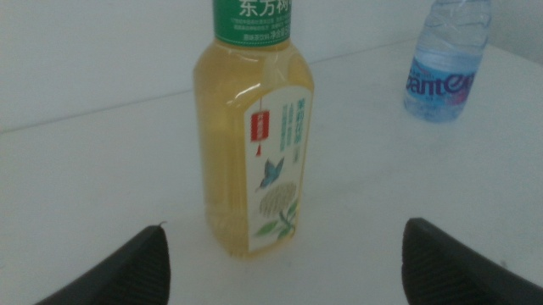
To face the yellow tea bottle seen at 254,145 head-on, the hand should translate 1.3 centimeters to the left and 0.1 centimeters up.
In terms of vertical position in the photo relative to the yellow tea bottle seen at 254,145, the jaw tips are further down.
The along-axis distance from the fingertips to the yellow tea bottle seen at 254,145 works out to 9.4 centimeters.
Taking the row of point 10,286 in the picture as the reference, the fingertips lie above it.
